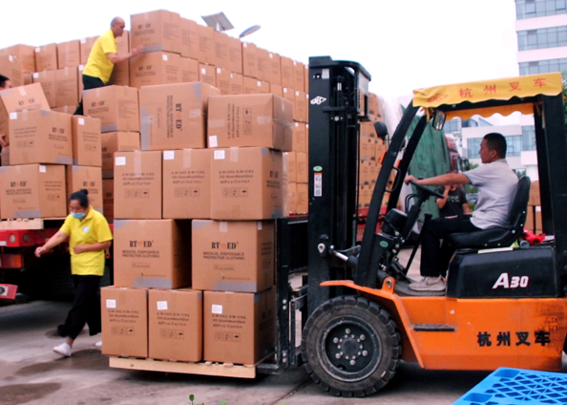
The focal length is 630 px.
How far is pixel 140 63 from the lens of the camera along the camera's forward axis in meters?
7.25

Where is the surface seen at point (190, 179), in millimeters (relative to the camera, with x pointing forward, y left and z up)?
(4951, 730, 184)

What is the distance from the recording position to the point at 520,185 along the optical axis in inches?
168

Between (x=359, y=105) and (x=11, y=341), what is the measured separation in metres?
4.53

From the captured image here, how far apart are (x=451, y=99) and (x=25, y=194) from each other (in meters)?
4.40

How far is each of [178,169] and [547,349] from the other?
2946 millimetres

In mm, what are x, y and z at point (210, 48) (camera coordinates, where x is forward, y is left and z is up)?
(7941, 919, 1941)

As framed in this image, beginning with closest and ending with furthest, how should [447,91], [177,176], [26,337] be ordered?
[447,91]
[177,176]
[26,337]

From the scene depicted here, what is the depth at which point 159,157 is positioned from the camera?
199 inches

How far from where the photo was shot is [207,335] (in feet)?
15.9

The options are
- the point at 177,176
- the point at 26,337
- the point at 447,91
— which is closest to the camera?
the point at 447,91

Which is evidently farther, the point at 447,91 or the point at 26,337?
the point at 26,337

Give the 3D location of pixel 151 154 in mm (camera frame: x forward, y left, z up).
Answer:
(5086, 1066, 389)

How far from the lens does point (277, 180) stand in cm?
499

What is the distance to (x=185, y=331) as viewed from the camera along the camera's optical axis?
4850 millimetres

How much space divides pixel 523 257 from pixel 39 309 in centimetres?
686

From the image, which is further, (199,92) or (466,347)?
(199,92)

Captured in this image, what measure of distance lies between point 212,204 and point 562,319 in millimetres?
2564

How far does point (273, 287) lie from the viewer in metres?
5.10

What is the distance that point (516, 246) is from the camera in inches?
171

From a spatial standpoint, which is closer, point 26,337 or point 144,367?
point 144,367

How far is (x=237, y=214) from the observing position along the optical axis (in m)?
4.75

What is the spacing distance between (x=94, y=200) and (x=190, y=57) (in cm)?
205
